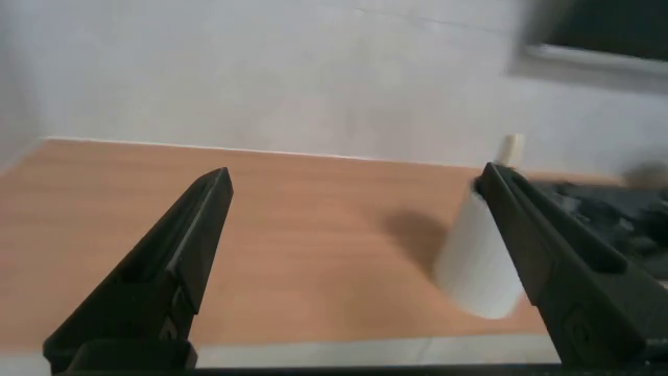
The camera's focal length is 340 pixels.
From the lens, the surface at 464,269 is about 56.7 cm away.
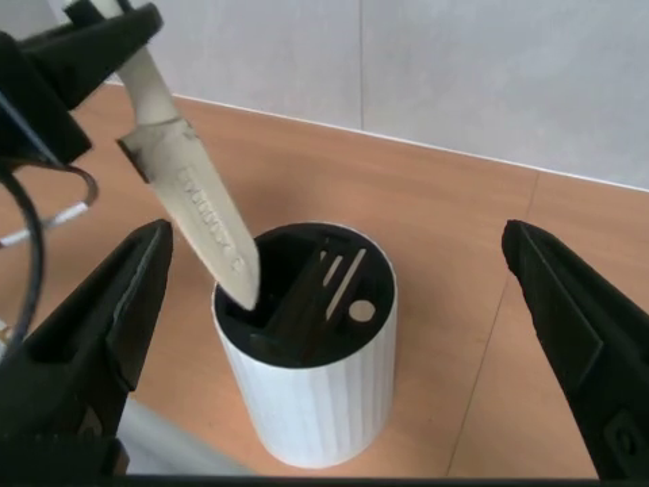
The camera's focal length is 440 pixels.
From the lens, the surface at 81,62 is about 20.4 cm away.
